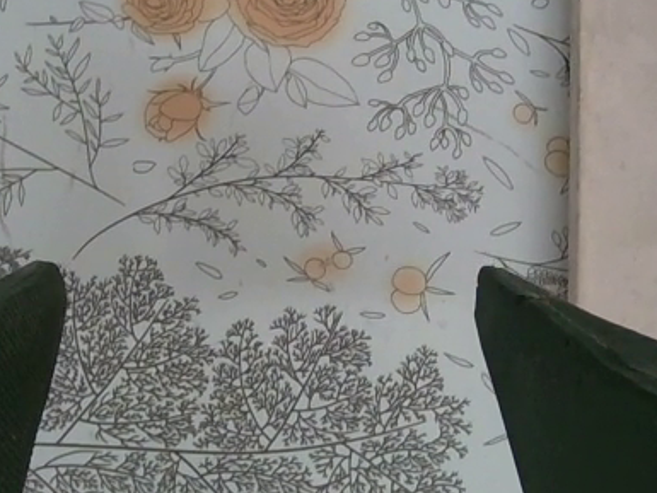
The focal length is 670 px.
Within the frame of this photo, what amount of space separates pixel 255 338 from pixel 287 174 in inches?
2.08

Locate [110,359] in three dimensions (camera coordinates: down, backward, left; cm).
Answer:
(3.4, -20.0, 6.6)

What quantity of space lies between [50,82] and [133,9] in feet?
0.12

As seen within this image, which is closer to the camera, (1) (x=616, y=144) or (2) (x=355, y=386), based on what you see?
(2) (x=355, y=386)

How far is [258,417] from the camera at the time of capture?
0.21m

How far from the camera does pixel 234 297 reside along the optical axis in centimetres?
20.9

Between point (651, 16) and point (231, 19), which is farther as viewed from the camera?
point (651, 16)

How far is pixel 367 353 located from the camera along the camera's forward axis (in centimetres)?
21.4

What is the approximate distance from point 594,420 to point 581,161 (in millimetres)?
145

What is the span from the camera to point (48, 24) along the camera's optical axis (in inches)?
8.10

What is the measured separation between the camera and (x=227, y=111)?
0.21 metres

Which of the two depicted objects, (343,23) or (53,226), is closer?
(53,226)

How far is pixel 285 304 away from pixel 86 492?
0.265 ft

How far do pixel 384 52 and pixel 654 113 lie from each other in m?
0.10

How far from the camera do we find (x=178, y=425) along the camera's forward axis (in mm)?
202

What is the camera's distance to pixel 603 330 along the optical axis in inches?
4.24

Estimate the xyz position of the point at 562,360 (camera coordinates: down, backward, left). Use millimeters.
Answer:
(18, -109, -36)

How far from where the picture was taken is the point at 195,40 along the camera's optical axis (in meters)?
0.21

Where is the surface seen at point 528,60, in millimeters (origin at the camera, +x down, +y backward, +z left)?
(-64, -233, -68)

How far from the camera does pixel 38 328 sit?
0.13 meters
